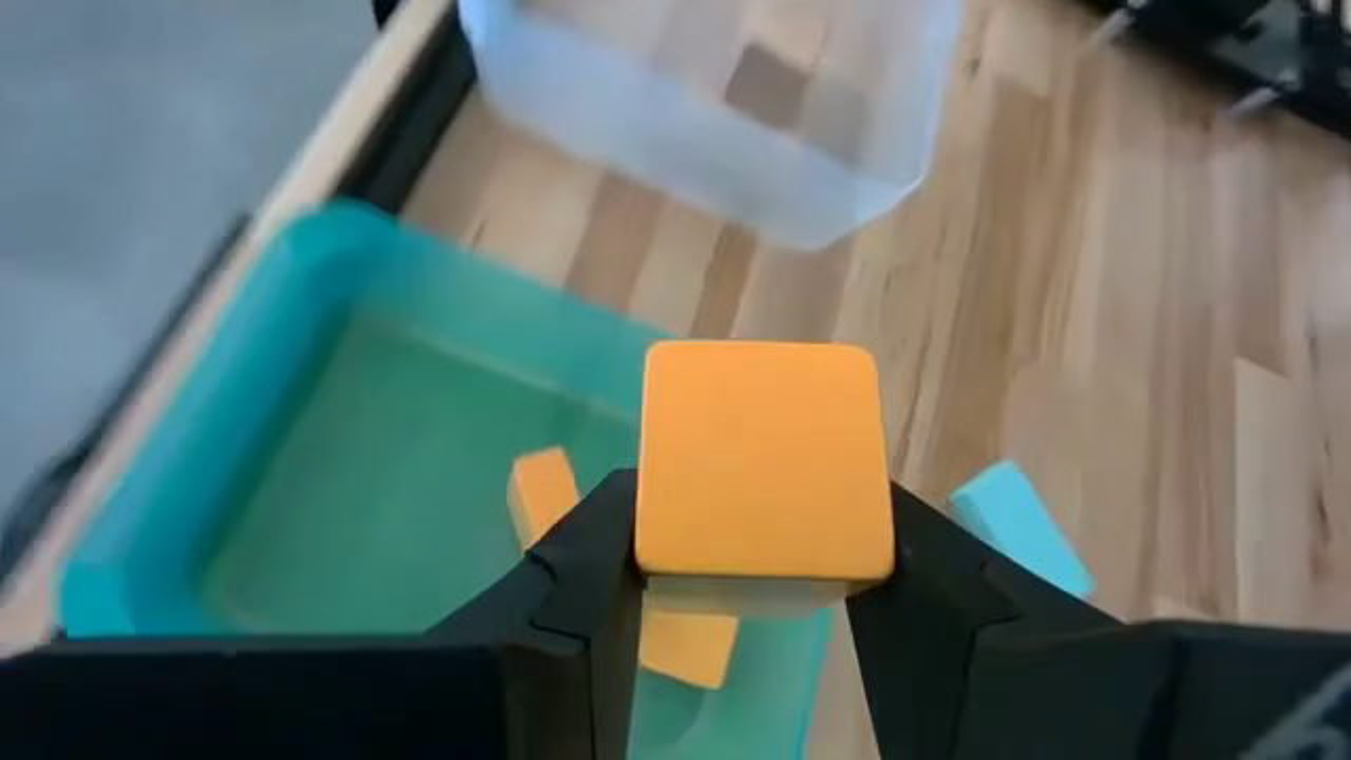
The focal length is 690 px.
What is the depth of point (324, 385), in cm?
24.0
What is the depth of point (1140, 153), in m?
0.392
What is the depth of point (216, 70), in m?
1.175
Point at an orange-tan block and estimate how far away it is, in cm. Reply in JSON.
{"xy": [763, 539], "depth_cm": 8.0}
